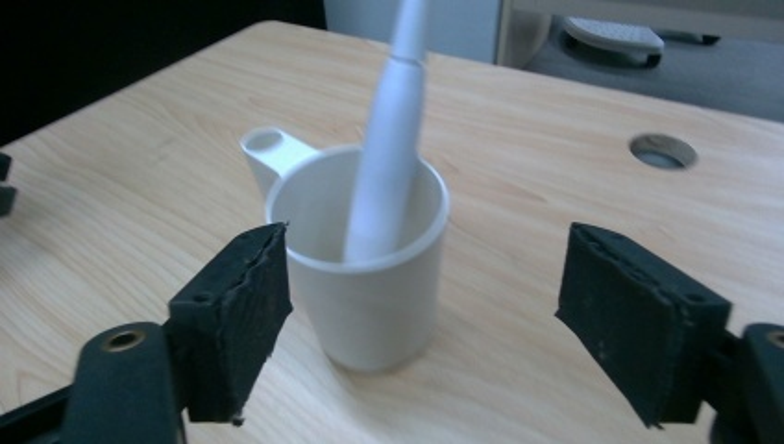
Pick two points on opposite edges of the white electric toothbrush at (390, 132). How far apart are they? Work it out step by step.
Actual size ≈ 2.3 cm
Endpoints: (366, 127), (419, 138)
Size in pixels = √((419 - 366)² + (138 - 127)²) = 54 px
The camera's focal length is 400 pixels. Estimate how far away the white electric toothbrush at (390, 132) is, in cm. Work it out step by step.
Distance from the camera = focal length · actual size / size in pixels = 400 · 2.3 / 54 = 17.0 cm
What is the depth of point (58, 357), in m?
0.237
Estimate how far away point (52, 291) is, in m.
0.272
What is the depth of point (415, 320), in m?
0.200
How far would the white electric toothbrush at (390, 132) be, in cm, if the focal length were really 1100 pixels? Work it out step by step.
Distance from the camera = focal length · actual size / size in pixels = 1100 · 2.3 / 54 = 46.9 cm
